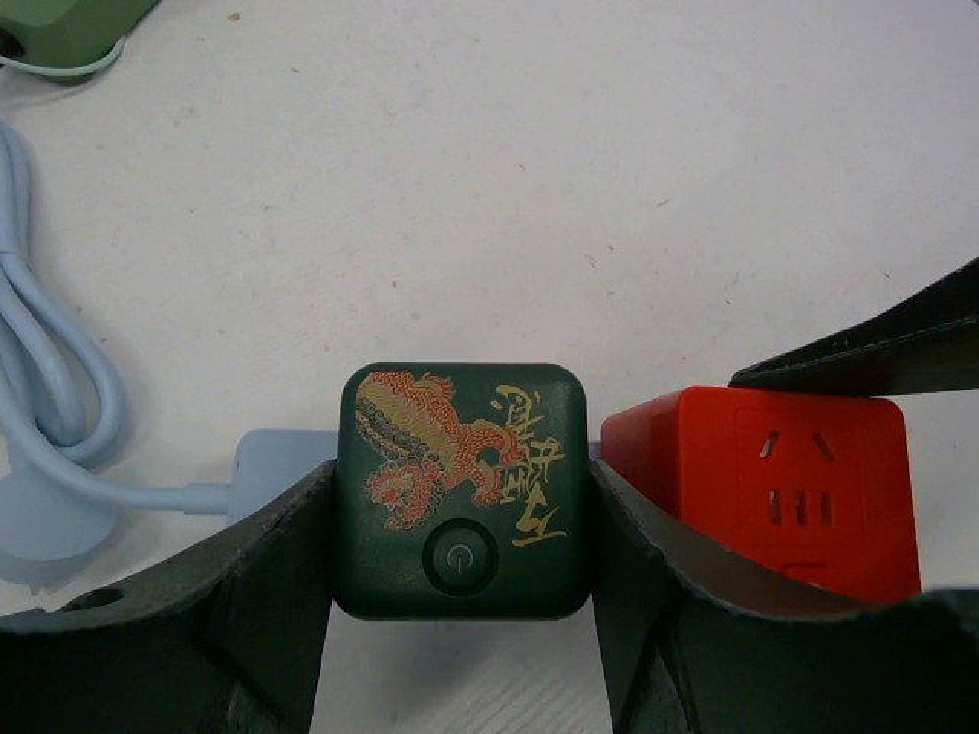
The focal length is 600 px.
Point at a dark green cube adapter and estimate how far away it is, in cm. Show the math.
Position in the image: (464, 485)
Endpoints: (462, 364), (462, 617)
Apparent size = 617 - 364 = 253 px
Real size ≈ 5.4 cm
Distance from the camera = focal length * real size / apparent size = 600 * 5.4 / 253 = 12.8 cm
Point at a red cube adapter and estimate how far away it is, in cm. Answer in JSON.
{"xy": [797, 480], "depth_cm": 13.5}
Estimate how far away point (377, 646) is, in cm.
22.2
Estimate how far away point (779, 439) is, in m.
0.14
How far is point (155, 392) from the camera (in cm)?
24.0
